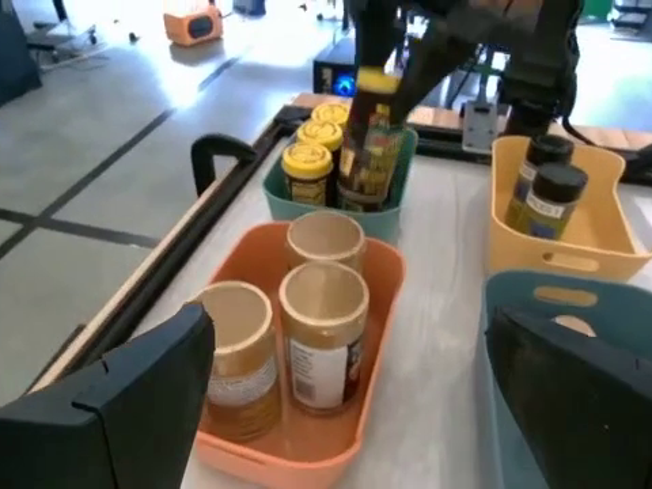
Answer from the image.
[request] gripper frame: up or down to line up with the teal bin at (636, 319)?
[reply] In gripper coordinates, the vertical direction toward the teal bin at (636, 319) is down.
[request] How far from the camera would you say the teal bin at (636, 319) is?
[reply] The estimated depth of the teal bin at (636, 319) from the camera is 13.4 in.
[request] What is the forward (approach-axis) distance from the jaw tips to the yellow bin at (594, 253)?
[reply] For the fingertips to be even with the yellow bin at (594, 253), the arm must advance 9.8 in.
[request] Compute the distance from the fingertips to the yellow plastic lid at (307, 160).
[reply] The Euclidean distance from the gripper fingertips to the yellow plastic lid at (307, 160) is 13.0 in.
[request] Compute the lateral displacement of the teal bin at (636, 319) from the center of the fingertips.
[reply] To be in line with the teal bin at (636, 319), the fingertips should slide 9.6 in to the right.
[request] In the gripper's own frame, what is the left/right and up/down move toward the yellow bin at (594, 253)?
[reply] To center the yellow bin at (594, 253) on the tool axis, the gripper moves 9.0 in to the right and 2.9 in down.
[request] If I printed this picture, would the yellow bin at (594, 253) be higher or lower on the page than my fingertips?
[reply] The yellow bin at (594, 253) is higher in the picture.
